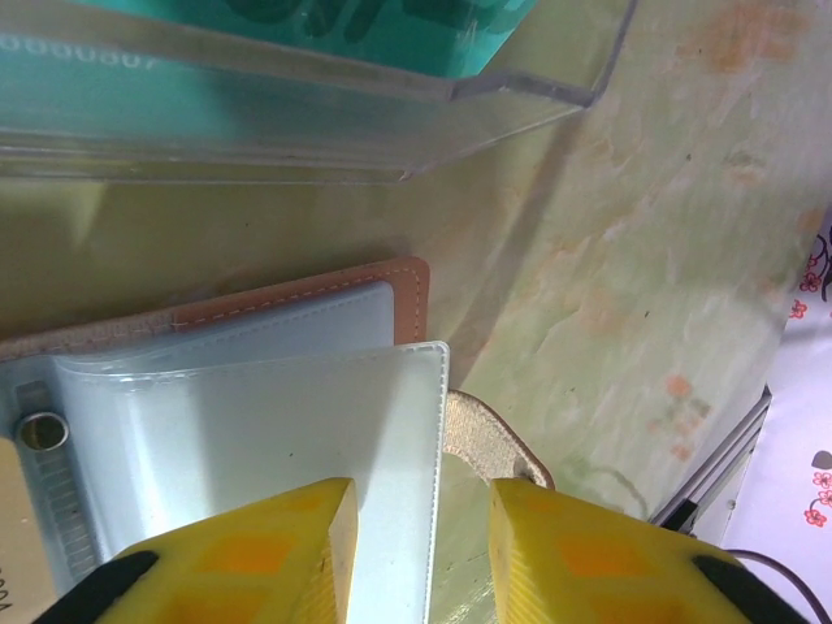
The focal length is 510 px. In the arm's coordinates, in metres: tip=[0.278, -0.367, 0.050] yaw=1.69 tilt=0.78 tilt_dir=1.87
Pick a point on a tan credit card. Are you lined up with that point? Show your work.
Tan credit card: pixel (27, 590)
Where the gripper would land if lowered vertically: (368, 433)
Offset right in the picture: about -0.059 m
Offset up in the picture: about -0.013 m
Picture right, in the arm's axes = (cos(yaw), sin(yaw)) = (cos(1.69), sin(1.69)) = (-0.119, 0.993)
Picture up, in the arm's axes = (-sin(yaw), cos(yaw)) = (-0.993, -0.119)
Move = offset right * picture right + offset up * picture up = -0.059 * (-0.119, 0.993) + (-0.013) * (-0.993, -0.119) = (0.020, -0.057) m
Target = tip + move = (0.278, -0.367) + (0.020, -0.057) = (0.298, -0.424) m
Distance to move = sqrt(0.020^2 + (-0.057)^2) = 0.060 m
Lined up (within 0.02 m)? 0.060 >= 0.02, so no
